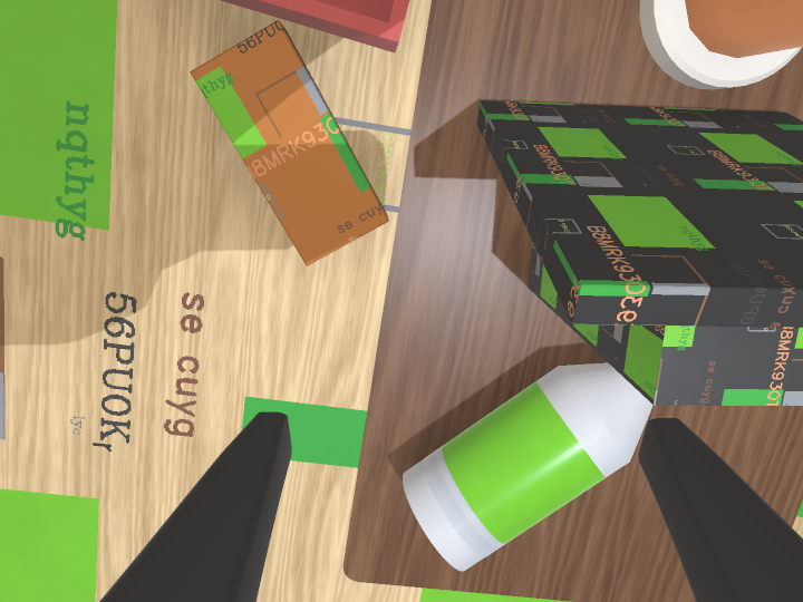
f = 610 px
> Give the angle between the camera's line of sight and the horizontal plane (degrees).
74°.
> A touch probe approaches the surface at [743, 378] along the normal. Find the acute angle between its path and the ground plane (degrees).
90°.
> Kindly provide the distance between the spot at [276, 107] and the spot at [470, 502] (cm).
22.8cm.
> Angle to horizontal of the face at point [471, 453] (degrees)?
67°.
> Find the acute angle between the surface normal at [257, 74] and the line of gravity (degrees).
0°.
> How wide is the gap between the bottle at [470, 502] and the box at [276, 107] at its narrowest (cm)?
12.6cm.
